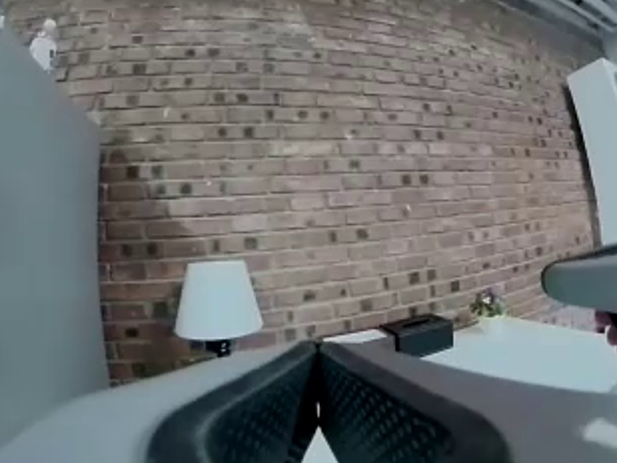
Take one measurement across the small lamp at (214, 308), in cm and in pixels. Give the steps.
True span ≈ 18.2 cm
Edge pixels: (179, 310), (257, 306)
Span in the image = √((257 − 179)² + (310 − 306)²) = 78 px
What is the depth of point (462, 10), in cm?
136.2
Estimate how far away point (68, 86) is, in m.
0.803
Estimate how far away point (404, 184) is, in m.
1.077
